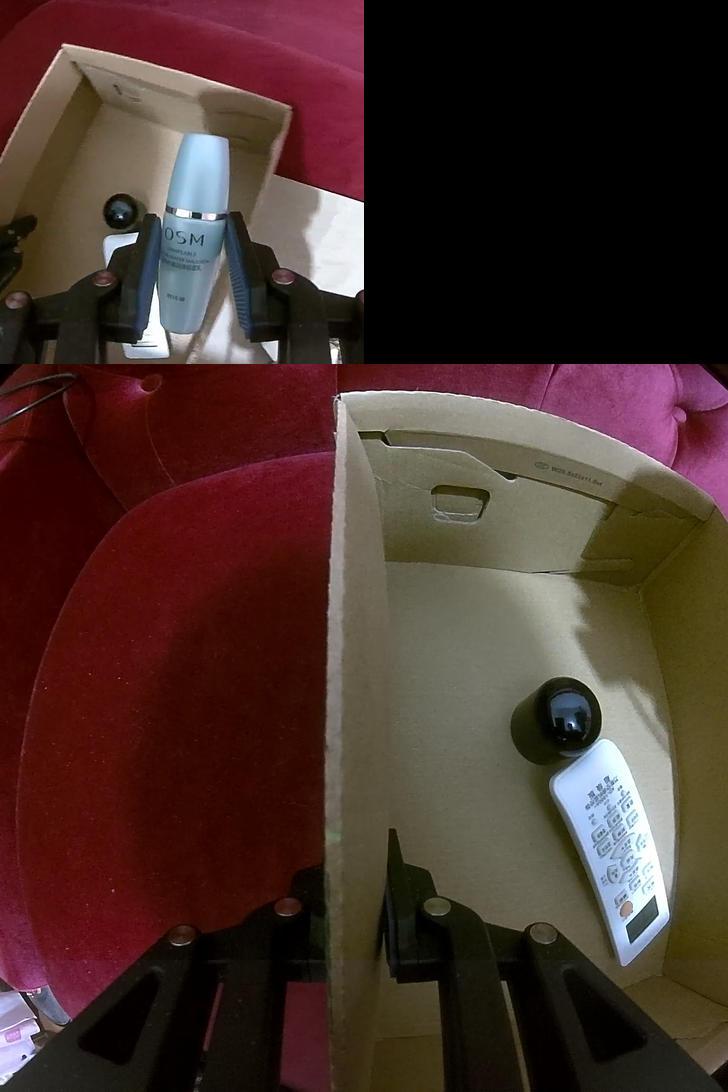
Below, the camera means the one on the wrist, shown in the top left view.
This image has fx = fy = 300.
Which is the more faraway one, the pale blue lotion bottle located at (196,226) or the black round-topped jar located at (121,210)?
black round-topped jar
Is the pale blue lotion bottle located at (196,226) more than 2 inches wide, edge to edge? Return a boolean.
false
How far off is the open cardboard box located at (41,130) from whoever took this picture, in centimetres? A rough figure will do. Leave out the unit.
25
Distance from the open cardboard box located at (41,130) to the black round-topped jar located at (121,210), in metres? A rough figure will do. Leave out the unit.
0.11
